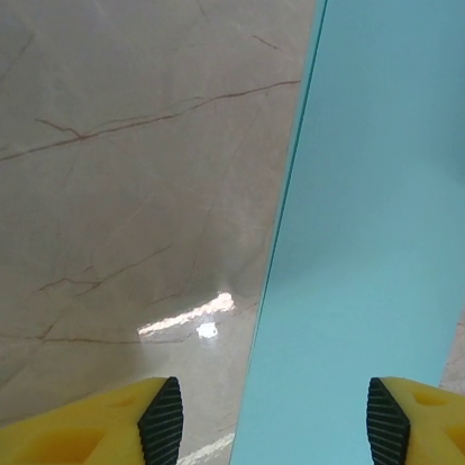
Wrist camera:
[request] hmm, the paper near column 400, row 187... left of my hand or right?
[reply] right
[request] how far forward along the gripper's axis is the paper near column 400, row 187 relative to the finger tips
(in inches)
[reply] about 2.3 inches
